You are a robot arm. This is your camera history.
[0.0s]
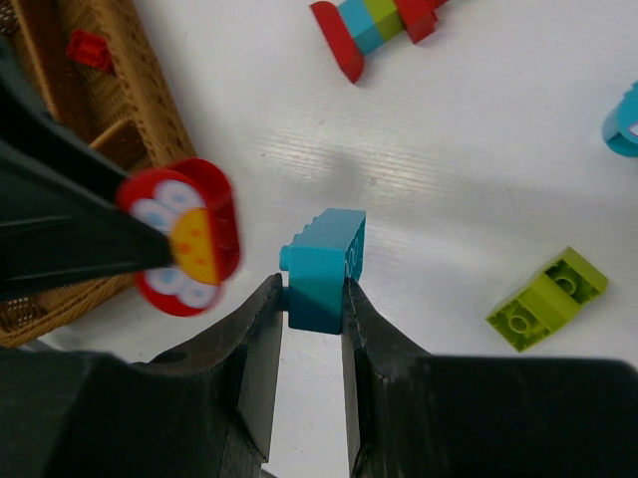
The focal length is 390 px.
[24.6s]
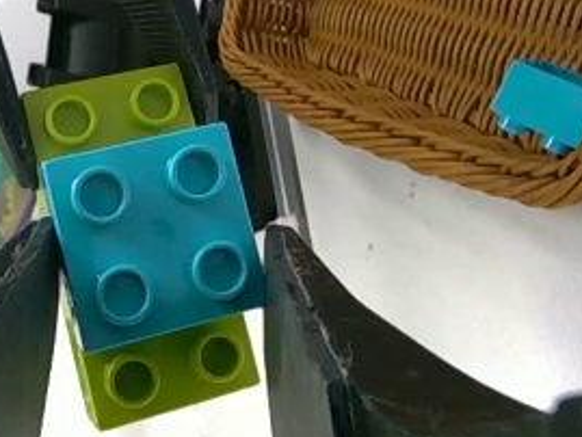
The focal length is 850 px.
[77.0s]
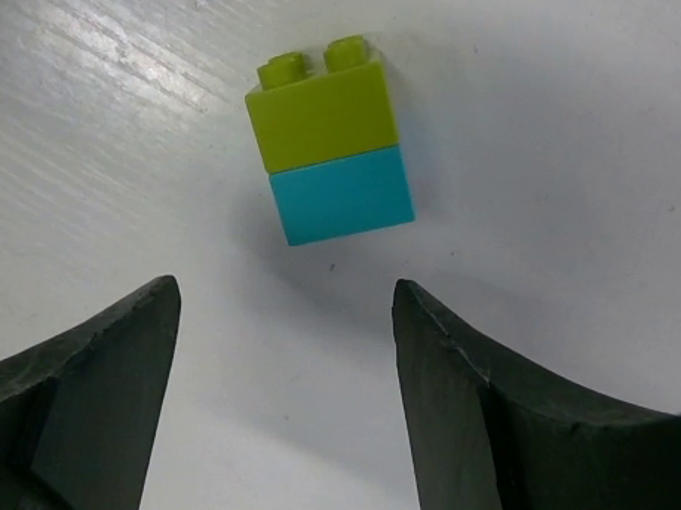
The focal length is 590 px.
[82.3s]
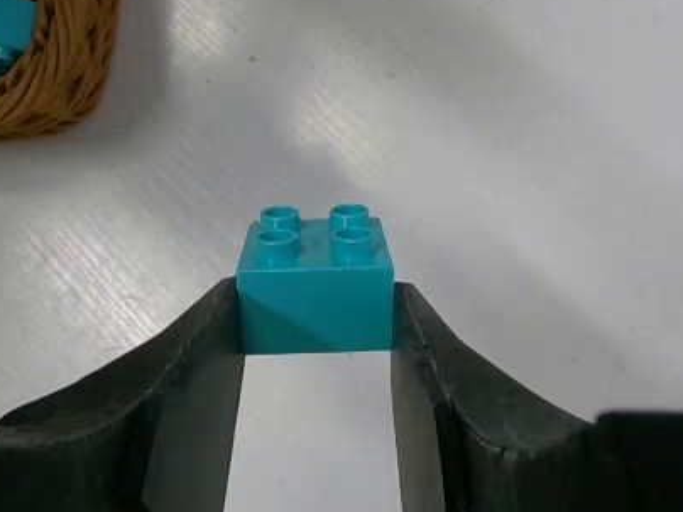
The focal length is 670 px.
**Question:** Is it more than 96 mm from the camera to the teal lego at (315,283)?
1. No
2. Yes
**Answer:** 2

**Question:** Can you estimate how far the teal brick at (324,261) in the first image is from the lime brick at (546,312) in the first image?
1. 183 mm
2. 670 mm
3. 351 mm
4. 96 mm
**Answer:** 1

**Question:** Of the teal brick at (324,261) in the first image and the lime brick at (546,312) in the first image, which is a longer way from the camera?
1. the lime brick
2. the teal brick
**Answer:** 1

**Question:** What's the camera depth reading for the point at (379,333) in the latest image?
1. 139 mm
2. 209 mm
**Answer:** 1

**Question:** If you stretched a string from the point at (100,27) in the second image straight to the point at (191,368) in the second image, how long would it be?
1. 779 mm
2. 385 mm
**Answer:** 2

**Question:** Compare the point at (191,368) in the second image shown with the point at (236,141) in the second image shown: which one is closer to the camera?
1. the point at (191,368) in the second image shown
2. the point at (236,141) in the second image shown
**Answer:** 1

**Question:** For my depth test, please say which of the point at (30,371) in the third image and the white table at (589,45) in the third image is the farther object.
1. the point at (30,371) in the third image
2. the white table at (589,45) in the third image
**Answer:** 2

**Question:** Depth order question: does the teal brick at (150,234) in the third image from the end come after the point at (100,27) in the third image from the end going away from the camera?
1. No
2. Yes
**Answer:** 1

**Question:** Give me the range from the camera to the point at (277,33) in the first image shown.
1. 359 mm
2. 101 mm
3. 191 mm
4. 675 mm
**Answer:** 1

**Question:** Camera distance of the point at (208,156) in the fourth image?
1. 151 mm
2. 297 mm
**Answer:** 2

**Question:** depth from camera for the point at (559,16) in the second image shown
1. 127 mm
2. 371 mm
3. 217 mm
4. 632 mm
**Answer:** 2

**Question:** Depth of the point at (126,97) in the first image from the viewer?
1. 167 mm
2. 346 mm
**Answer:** 2

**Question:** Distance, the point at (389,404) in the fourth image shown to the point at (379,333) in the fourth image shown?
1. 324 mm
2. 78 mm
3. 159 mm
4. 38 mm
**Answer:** 3

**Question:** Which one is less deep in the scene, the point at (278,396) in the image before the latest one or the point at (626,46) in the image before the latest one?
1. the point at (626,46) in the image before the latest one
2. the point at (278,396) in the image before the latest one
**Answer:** 1

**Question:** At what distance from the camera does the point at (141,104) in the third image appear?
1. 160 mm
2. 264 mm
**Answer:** 1

